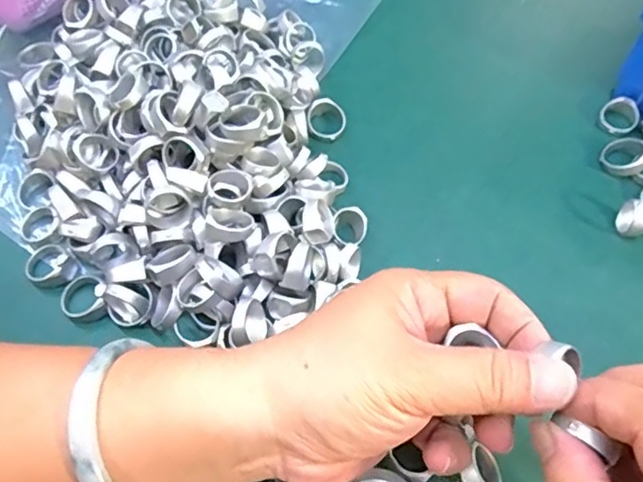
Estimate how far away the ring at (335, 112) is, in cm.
37.5
